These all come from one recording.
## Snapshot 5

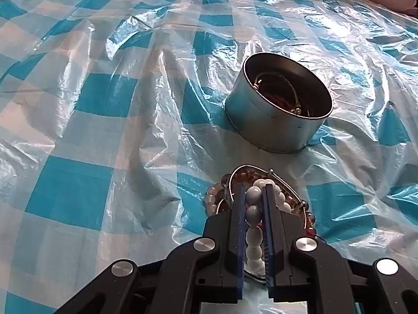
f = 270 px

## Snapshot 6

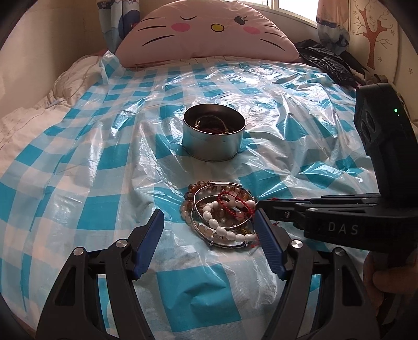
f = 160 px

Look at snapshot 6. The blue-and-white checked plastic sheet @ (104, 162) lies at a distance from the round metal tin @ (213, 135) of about 186 mm.
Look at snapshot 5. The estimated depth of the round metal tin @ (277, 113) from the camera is 222 mm.
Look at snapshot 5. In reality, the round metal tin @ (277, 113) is 87 mm wide.
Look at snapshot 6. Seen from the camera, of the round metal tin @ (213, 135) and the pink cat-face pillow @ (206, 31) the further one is the pink cat-face pillow.
